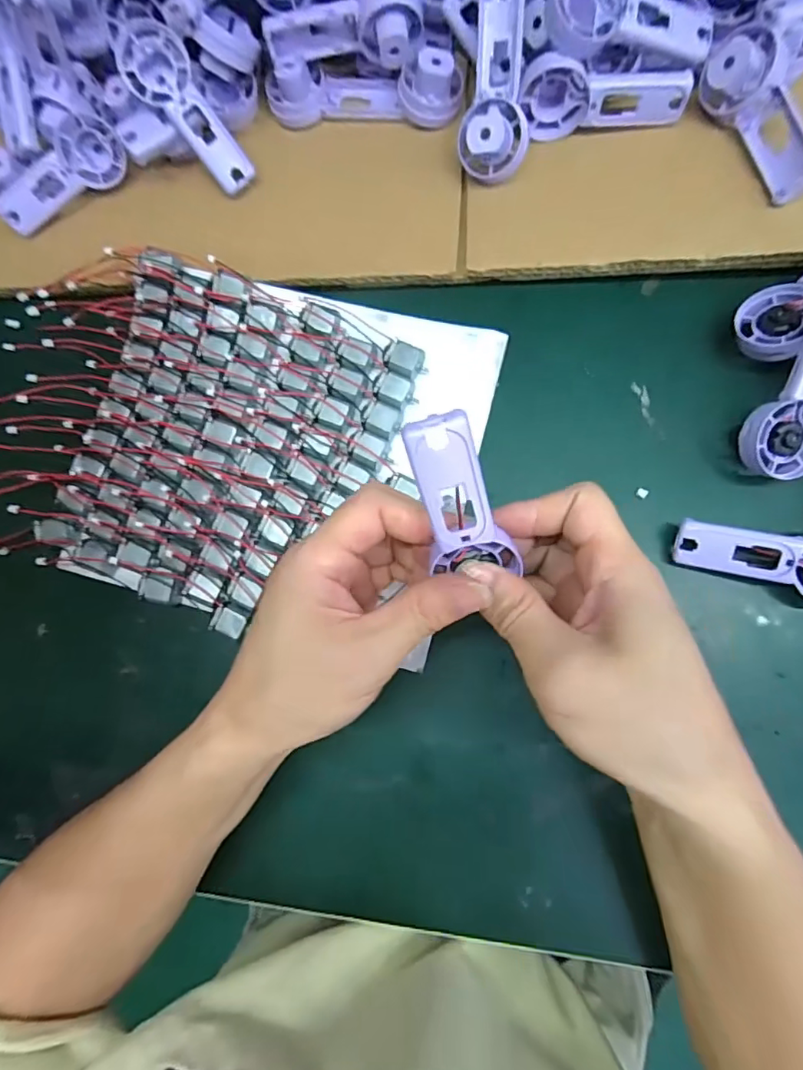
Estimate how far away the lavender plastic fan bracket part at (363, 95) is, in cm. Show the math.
Opposite edges: (264, 89), (464, 86)
Actual size: about 12.6 cm
Size in the image = sqrt((464 - 264)^2 + (89 - 86)^2) = 200 px
Focal length: about 530 px
Distance from the camera = focal length * actual size / size in the image = 530 * 12.6 / 200 = 33.4 cm
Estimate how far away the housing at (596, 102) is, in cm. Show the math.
Opposite edges: (520, 90), (684, 112)
Actual size: about 9.5 cm
Size in the image = sqrt((684 - 520)^2 + (112 - 90)^2) = 165 px
Distance from the camera = focal length * actual size / size in the image = 530 * 9.5 / 165 = 30.5 cm
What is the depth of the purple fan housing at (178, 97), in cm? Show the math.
Opposite edges: (128, 20), (231, 197)
Actual size: about 12.7 cm
Size in the image = sqrt((231 - 128)^2 + (197 - 20)^2) = 205 px
Distance from the camera = focal length * actual size / size in the image = 530 * 12.7 / 205 = 32.8 cm
